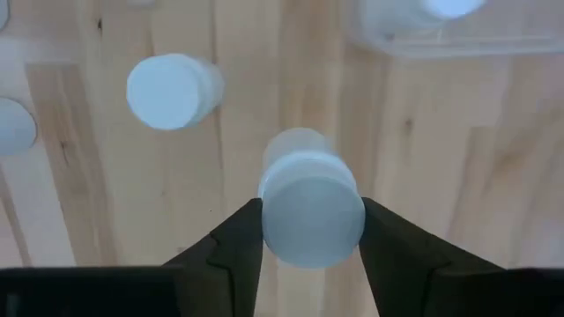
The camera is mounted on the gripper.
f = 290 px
**Question:** The point at (50, 83) to the pill bottle located at (310, 216), how far? (Unit: m) Roughly is fine. Leave out the unit.
**Answer:** 0.22

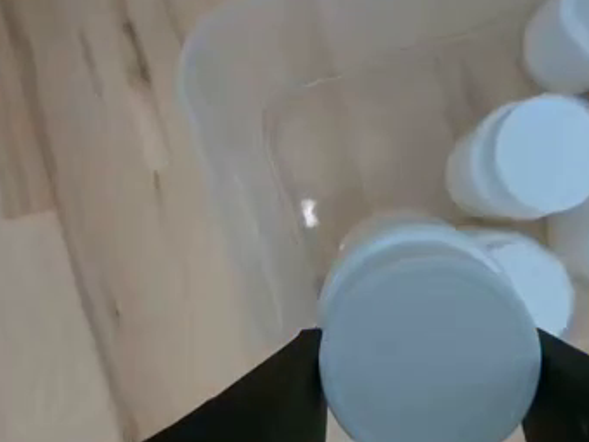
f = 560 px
**Question:** The white pill bottle located at (428, 356) to the basket located at (220, 130), how far? (Unit: m) Roughly is fine. Leave out the unit.
**Answer:** 0.18

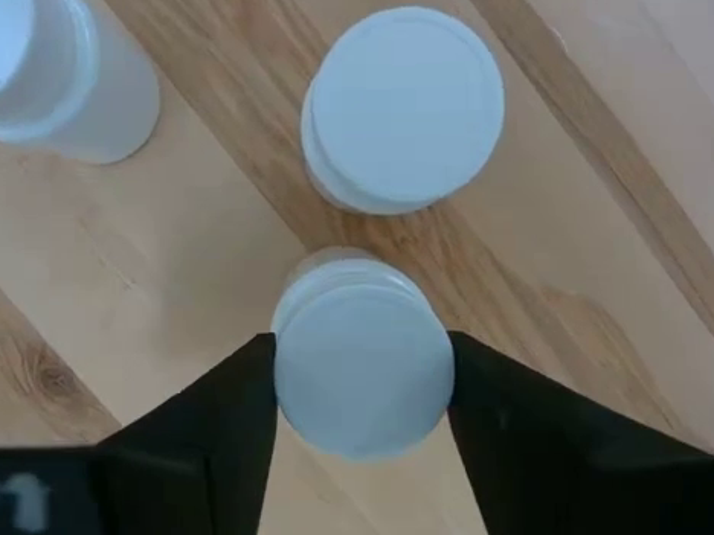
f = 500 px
**Question:** The bottle located at (363, 365) to the point at (180, 256), how far? (Unit: m) Roughly is fine. Leave out the unit.
**Answer:** 0.09

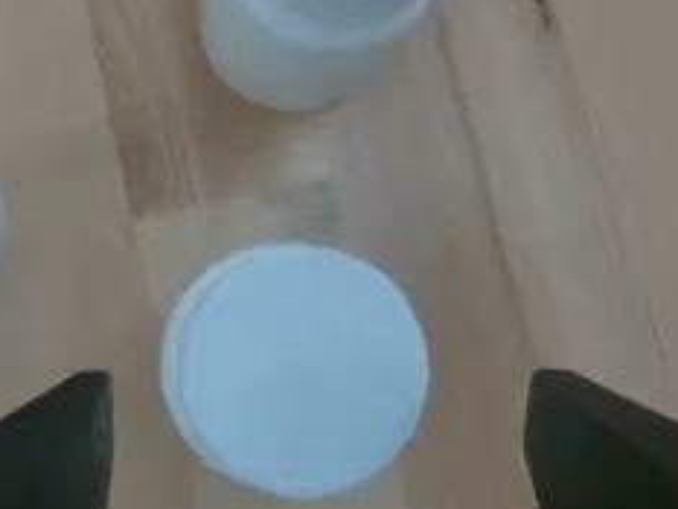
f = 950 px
**Question:** The point at (289, 237) to the small white cylindrical pill bottle located at (292, 367), how far? (Unit: m) Roughly is fine. Leave out the unit.
**Answer:** 0.08

